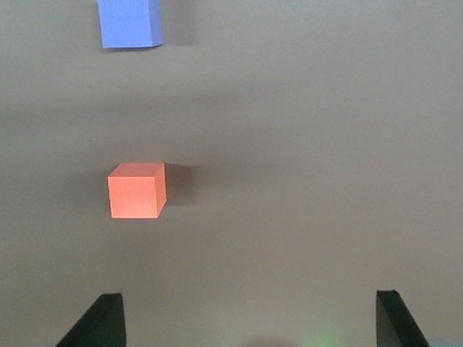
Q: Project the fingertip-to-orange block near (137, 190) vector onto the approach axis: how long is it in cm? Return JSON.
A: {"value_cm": 40.2}
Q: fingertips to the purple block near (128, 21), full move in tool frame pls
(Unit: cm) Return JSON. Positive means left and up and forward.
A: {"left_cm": 16.4, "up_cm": 16.3, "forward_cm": 36.5}
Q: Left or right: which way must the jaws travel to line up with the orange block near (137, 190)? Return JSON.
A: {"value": "left"}
